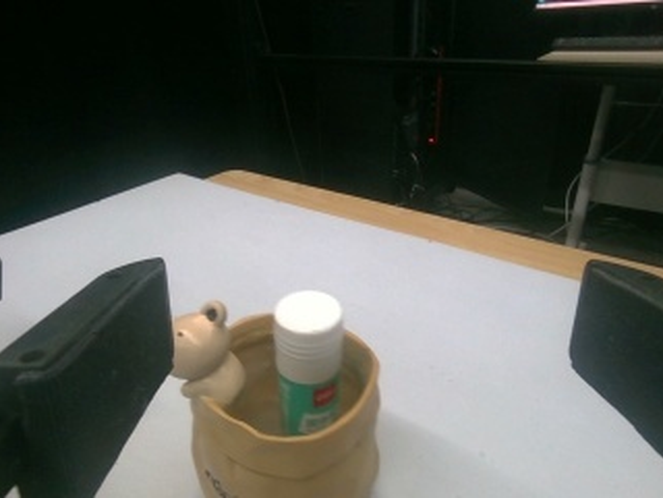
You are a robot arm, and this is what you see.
Prompt: Range to the holder at x=291, y=443?
a) 23.5 centimeters b) 14.9 centimeters
Response: b

Prompt: Distance between the holder at x=291, y=443 and the glue stick at x=309, y=362 please
a) 2.8 centimeters b) 0.8 centimeters c) 5.2 centimeters d) 1.5 centimeters
Response: a

Prompt: For this image, is the point at x=278, y=295 less than 70 centimeters away from the camera?
a) No b) Yes
Response: b

Prompt: In the actual world, the point at x=496, y=108 is how far from the point at x=318, y=44?
a) 19.8 centimeters b) 79.8 centimeters c) 39.8 centimeters d) 160.3 centimeters
Response: b

Prompt: Estimate the true distance between the point at x=278, y=295 and the point at x=334, y=438.
a) 4.5 centimeters b) 2.1 centimeters c) 9.9 centimeters d) 21.6 centimeters
Response: d

